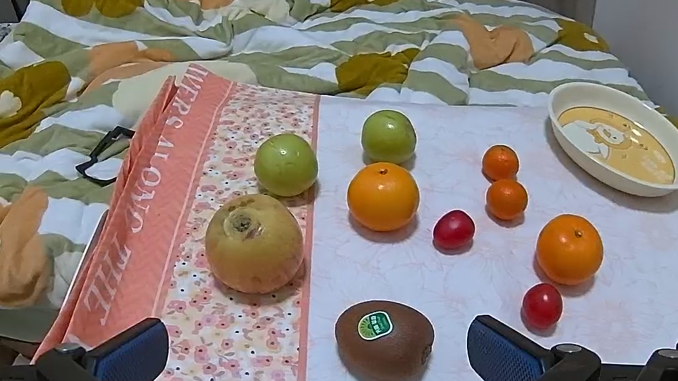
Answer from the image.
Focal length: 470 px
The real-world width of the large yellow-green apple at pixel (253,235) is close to 68 millimeters.
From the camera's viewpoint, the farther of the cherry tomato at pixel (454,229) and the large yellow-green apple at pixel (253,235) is the cherry tomato.
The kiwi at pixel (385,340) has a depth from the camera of 272 millimeters.
